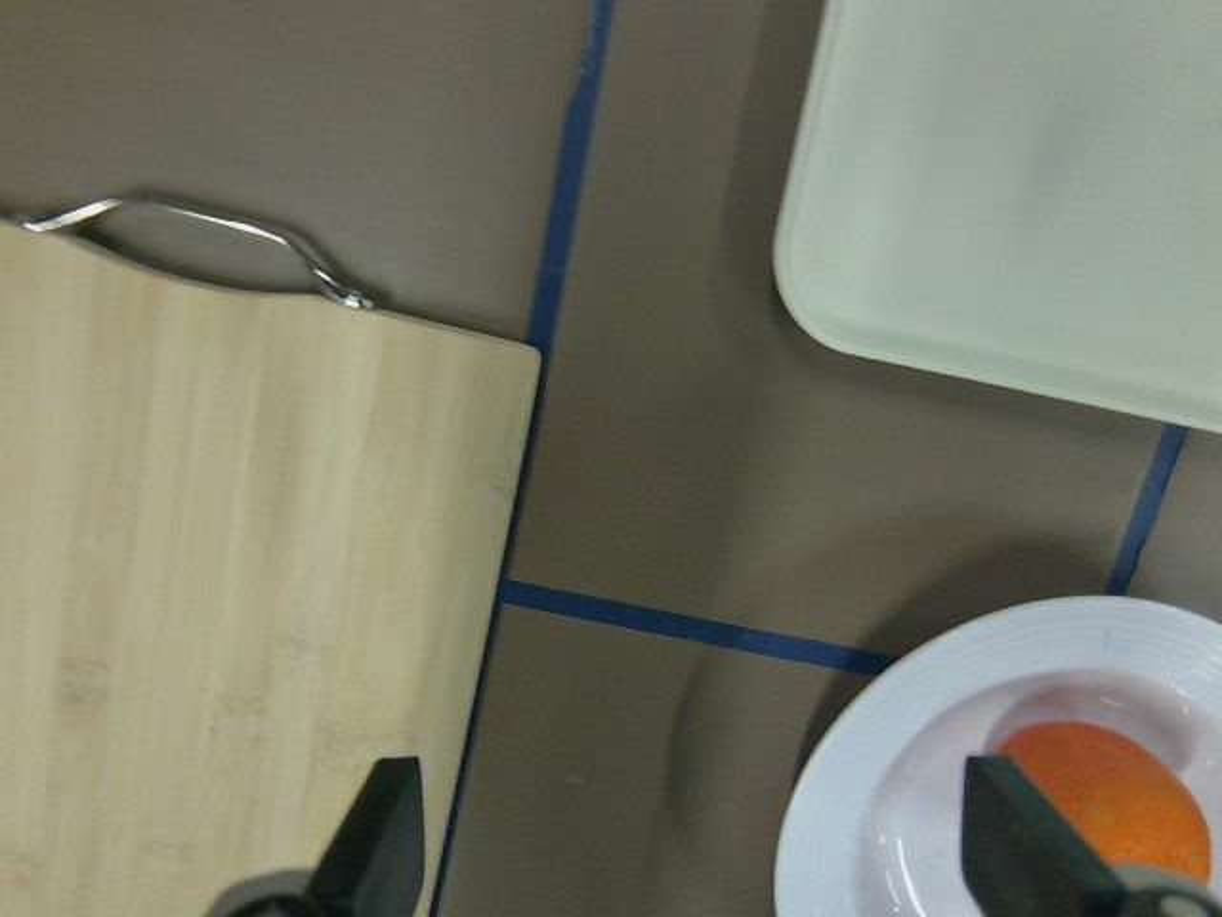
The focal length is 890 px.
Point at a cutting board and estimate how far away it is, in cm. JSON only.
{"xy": [256, 488], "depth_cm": 31.8}
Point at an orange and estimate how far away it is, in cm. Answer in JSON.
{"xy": [1114, 791], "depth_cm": 29.9}
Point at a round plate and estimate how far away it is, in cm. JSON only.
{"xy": [1131, 667], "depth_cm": 32.2}
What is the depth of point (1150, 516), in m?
0.34
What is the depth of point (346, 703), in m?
0.34
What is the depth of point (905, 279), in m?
0.31
